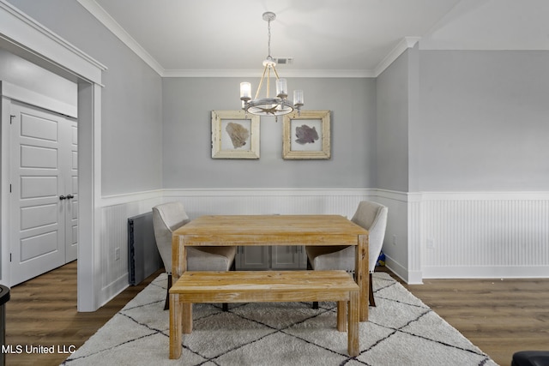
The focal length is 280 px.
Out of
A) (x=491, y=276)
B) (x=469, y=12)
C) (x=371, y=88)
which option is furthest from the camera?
(x=371, y=88)

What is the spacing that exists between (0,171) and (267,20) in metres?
3.03

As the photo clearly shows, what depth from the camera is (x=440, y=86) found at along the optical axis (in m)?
3.22

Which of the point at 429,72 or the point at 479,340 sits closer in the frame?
the point at 479,340

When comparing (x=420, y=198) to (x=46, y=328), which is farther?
(x=420, y=198)

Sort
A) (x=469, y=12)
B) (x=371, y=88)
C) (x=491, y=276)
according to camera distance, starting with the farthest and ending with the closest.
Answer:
(x=371, y=88)
(x=491, y=276)
(x=469, y=12)

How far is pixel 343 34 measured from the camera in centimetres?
292

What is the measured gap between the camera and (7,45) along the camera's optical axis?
5.68 feet

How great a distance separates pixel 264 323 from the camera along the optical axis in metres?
2.13

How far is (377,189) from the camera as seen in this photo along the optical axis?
3.85 m

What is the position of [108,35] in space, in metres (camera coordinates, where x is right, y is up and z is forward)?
(-1.54, 1.37, 2.64)

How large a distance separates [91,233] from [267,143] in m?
2.31

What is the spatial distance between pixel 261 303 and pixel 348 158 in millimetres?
2321

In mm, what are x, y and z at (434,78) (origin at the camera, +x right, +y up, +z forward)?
(1813, 1186, 3229)

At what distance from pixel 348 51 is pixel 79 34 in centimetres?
266

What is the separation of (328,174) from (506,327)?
2.39 metres

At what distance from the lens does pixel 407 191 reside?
3062 millimetres

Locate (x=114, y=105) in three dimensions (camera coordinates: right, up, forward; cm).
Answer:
(-154, 74, 274)

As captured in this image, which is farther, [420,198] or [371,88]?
[371,88]

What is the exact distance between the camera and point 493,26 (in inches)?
113

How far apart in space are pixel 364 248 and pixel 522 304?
165cm

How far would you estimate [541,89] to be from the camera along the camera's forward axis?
3201 mm

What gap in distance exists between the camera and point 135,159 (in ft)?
10.3
